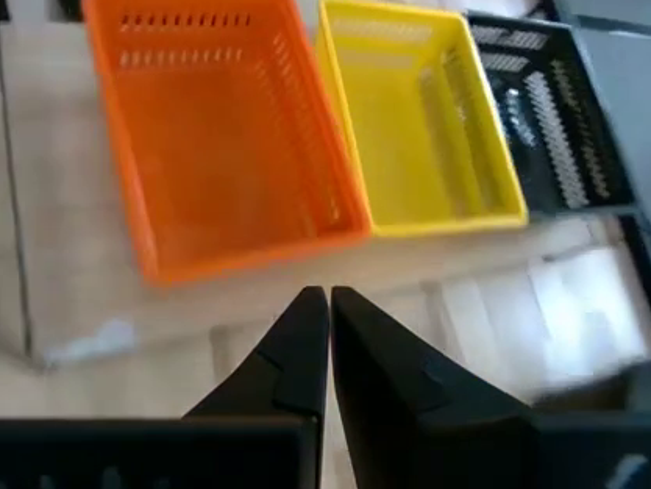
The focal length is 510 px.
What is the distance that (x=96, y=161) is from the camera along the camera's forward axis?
0.274 metres

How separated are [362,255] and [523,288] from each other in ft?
0.574

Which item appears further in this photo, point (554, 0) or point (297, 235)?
point (554, 0)

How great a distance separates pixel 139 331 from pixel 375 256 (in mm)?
151

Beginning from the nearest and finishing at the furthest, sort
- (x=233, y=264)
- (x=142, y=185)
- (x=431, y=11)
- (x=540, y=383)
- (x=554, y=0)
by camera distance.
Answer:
(x=233, y=264) → (x=142, y=185) → (x=431, y=11) → (x=540, y=383) → (x=554, y=0)

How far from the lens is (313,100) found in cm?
26.7

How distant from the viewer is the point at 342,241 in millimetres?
250

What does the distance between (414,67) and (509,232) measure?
0.140 metres

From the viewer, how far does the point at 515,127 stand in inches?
16.88

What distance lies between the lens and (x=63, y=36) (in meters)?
0.287

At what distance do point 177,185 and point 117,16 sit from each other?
93 millimetres

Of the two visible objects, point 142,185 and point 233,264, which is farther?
point 142,185

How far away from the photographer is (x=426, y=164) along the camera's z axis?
36.7 centimetres

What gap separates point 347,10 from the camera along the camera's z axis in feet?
1.022

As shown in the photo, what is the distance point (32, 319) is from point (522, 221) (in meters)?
0.276

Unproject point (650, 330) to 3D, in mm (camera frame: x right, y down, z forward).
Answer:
(289, 76, 473)

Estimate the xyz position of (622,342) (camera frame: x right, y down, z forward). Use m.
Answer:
(0.254, 0.084, 0.456)

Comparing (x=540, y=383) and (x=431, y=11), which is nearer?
(x=431, y=11)

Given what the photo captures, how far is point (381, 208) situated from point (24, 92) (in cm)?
22.6

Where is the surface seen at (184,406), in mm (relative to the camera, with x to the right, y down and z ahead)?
(-83, 96, 297)

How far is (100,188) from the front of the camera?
10.65 inches

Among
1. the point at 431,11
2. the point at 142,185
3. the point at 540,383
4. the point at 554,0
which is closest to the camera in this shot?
the point at 142,185

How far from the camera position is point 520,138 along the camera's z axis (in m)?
0.427
